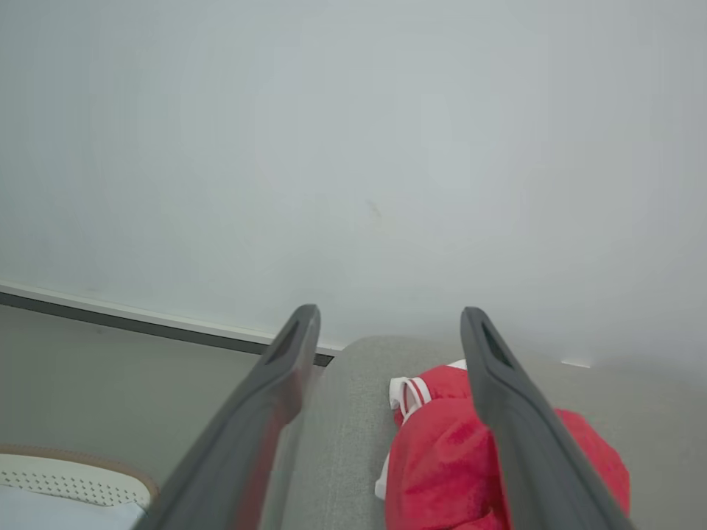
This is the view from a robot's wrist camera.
Q1. How much more distant than the spot at (280, 111) is the spot at (58, 174)? Answer in a sentence.
A1. With the spot at (280, 111) set to zero depth, the spot at (58, 174) sits at 9.7 cm.

Q2. Find the depth of the spot at (430, 305). Answer in a sentence.
A2. The camera sees the spot at (430, 305) at a depth of 75.5 cm.

Q3. Of the spot at (62, 125) and the spot at (378, 28), which is a longer way from the camera? Answer in a sentence.
A3. Of the two, the spot at (62, 125) and the spot at (378, 28), the farther is the spot at (62, 125).

Q4. How far away from the viewer does the spot at (209, 275) sit? Answer in a sentence.
A4. The range from the camera to the spot at (209, 275) is 77.7 cm.

Q5. Tell me how far into the scene the spot at (646, 176) sits, measured from the camera. Answer in a sentence.
A5. The spot at (646, 176) lies at roughly 56.4 cm from the camera.

Q6. What is the Euclidean distance between the spot at (58, 174) and the spot at (646, 176)? Answer in a sentence.
A6. The spot at (646, 176) lies at a distance from the spot at (58, 174) of about 103.3 cm.

